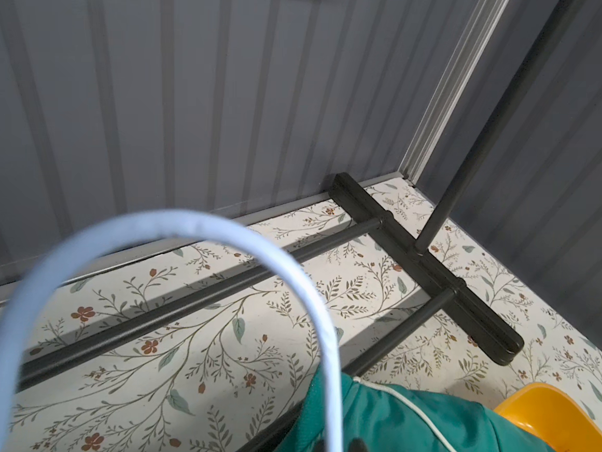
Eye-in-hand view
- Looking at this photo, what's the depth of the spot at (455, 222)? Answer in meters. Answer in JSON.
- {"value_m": 0.741}
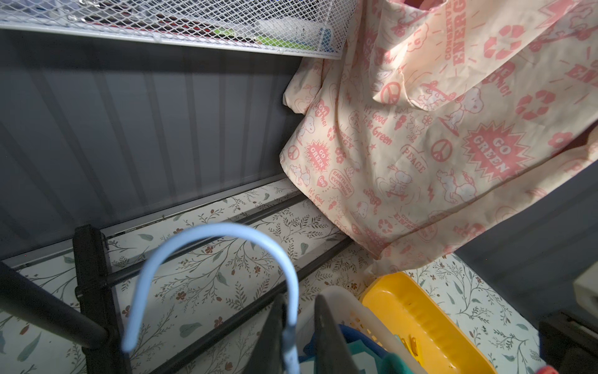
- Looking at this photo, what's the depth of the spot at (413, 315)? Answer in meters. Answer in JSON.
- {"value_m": 0.442}
